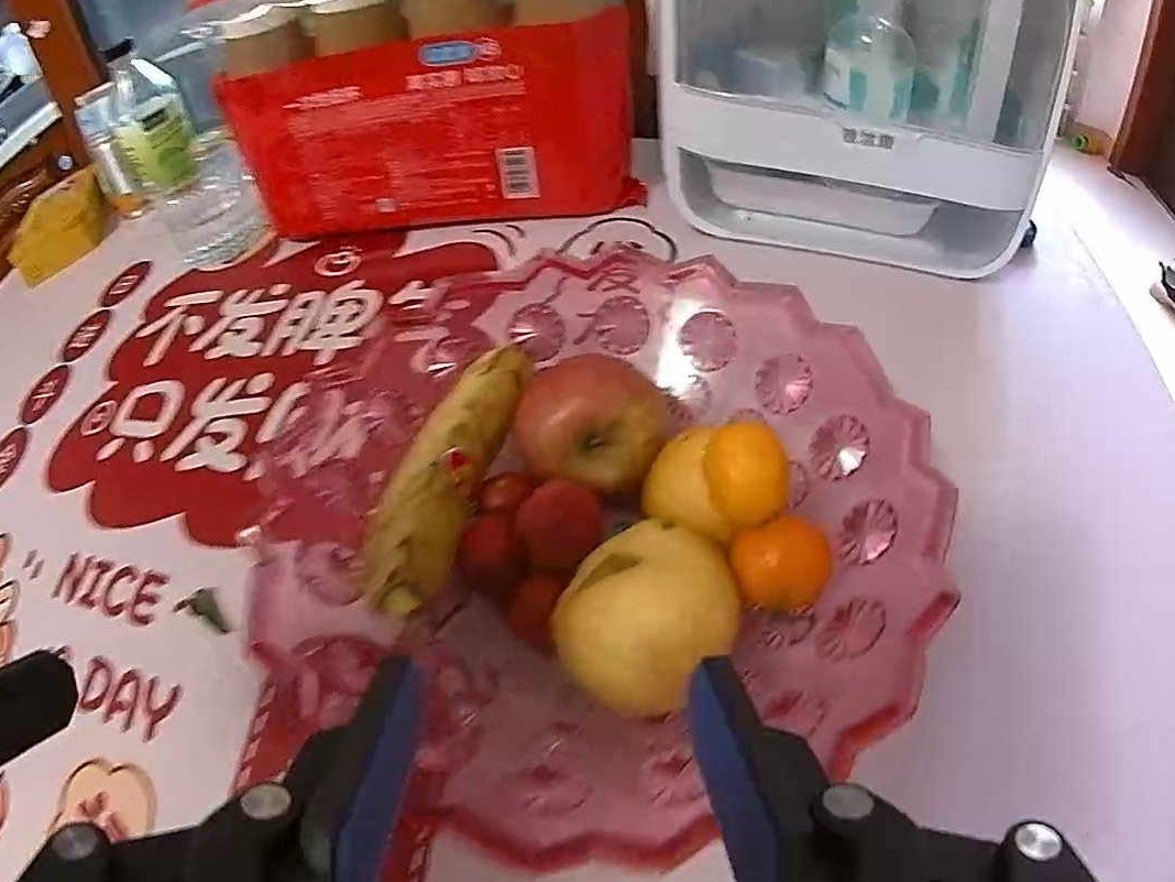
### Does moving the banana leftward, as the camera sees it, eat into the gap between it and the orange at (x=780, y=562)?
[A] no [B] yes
[A] no

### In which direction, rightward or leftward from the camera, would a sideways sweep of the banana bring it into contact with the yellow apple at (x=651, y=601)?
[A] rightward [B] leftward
[A] rightward

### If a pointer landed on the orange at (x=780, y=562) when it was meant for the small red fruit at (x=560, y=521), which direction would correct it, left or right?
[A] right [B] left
[B] left

